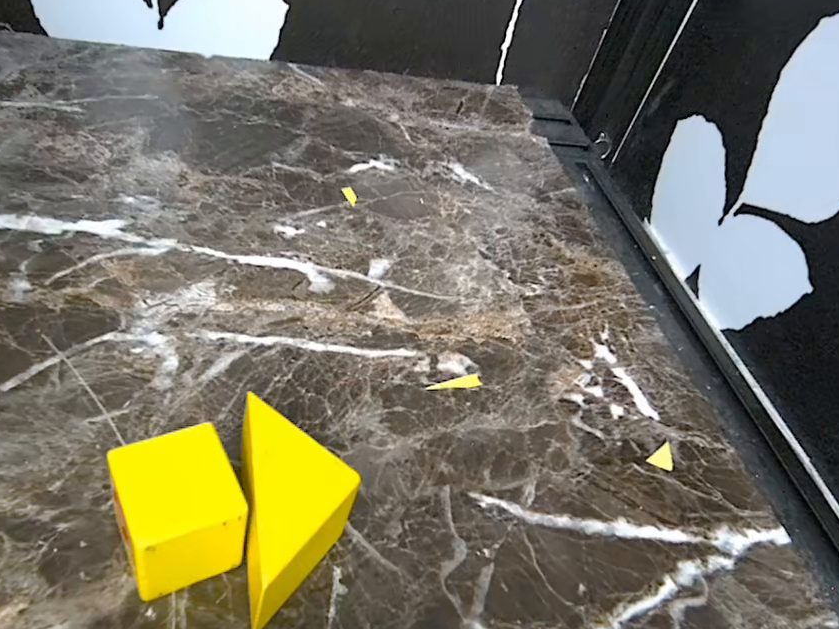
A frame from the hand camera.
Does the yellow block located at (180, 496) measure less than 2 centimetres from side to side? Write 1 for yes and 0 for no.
0
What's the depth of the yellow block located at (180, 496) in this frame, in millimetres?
170 millimetres.
